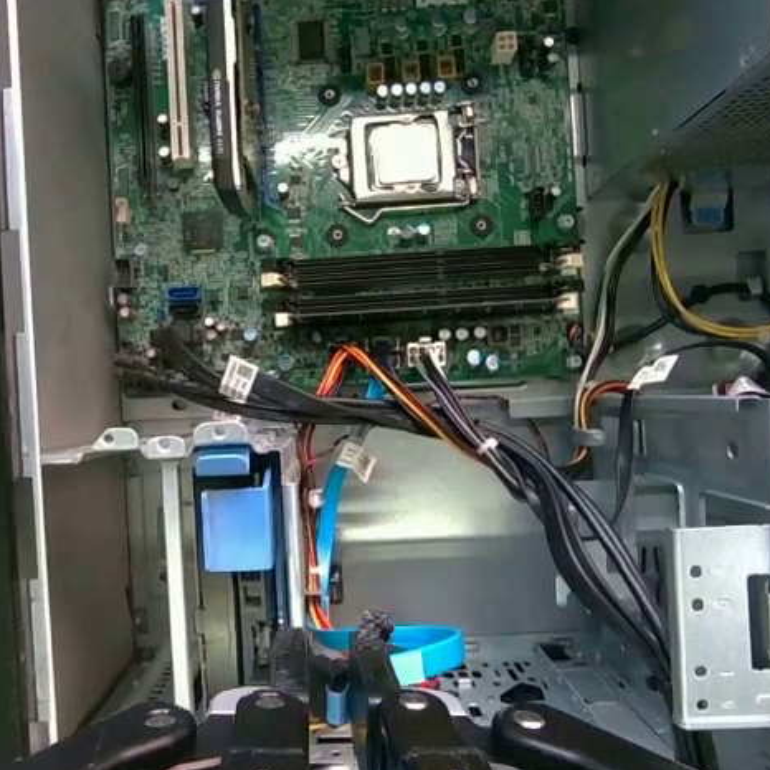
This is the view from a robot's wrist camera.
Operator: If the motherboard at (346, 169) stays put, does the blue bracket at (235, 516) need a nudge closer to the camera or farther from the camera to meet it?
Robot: farther
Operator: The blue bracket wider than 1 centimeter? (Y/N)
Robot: Y
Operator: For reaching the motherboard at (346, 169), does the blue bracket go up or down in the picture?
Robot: up
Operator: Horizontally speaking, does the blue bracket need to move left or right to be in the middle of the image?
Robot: right
